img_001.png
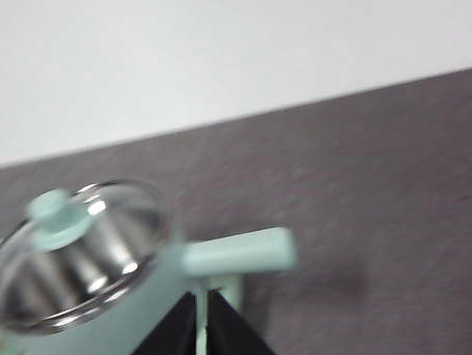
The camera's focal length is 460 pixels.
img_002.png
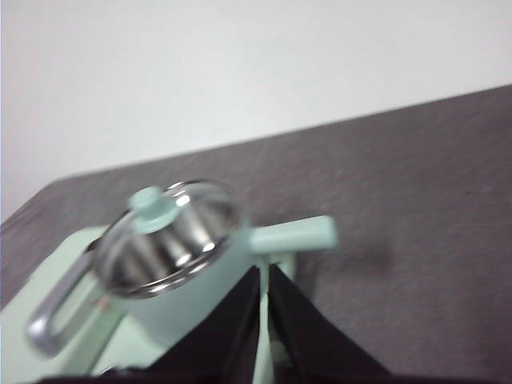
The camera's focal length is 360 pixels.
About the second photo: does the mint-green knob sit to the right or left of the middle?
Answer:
left
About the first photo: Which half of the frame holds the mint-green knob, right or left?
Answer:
left
